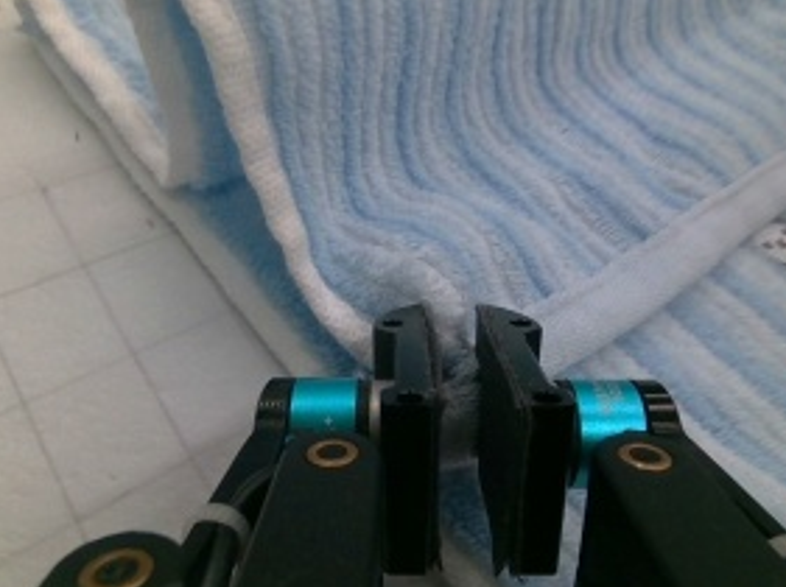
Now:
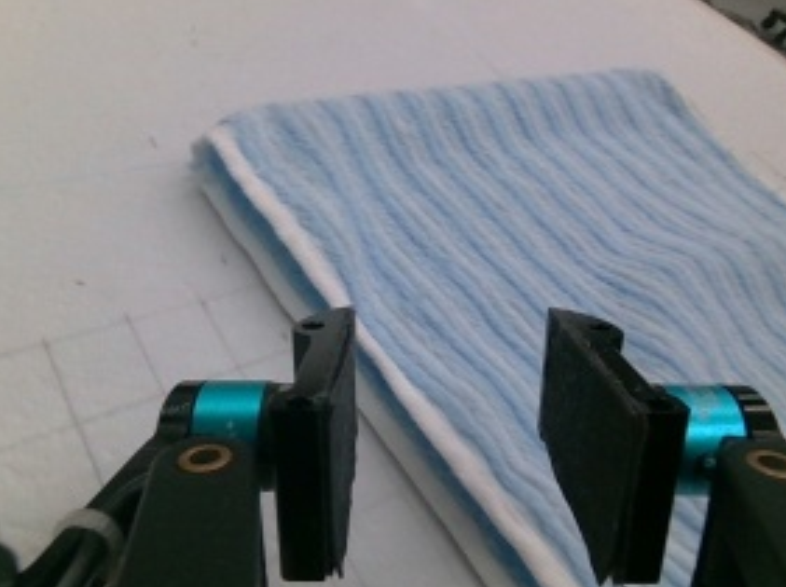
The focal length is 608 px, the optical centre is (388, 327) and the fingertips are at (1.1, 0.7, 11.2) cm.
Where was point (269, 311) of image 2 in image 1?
[128, 195]
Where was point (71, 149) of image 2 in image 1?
out of view
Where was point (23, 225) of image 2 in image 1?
out of view
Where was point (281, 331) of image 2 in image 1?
[144, 218]
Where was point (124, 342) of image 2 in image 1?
out of view
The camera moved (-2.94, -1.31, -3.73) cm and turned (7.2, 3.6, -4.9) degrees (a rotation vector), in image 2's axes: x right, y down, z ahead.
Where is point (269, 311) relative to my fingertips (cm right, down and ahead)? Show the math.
Same point in image 1: (128, 195)
Lens distortion: small
Without the rotation = (128, 195) rotated by (-7.2, -3.6, 4.9) degrees = (97, 247)
Disparity in x = 97 - 269 = -172 px
Pixels from centre = 97 - 388 = -291 px
Depth = (focal length × move right - pixels from centre × move ahead) / disparity = (608 × (-2.94) - (-291) × (-3.73)) / (-172) = (-1787.52 - 1085.43) / (-172) = -2872.95 / (-172) = 16.7 cm
Right of the camera = (x - centre x) × depth / focal length = (269 - 388) × 16.7 / 608 = -3.3 cm
Down from the camera = (y - centre y) × depth / focal length = (311 - 327) × 16.7 / 608 = -0.4 cm
Offset = (right, down, depth) - fingertips = (-3.3, -0.4, 16.7) - (1.1, 0.7, 11.2) = (-4.4, -1.1, 5.5) cm
Would the fingertips close on that exact spot? no
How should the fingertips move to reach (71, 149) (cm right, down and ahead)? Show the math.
Same point in image 1: out of view, so can't triangulate
Depth by eye ≈ 18.7 cm
Right of the camera ≈ -9.9 cm
Down from the camera ≈ -5.5 cm
Offset = (right, down, depth) - fingertips = (-9.9, -5.5, 18.7) - (1.1, 0.7, 11.2) = (-11.0, -6.2, 7.5) cm
Would the fingertips close on that exact spot? no
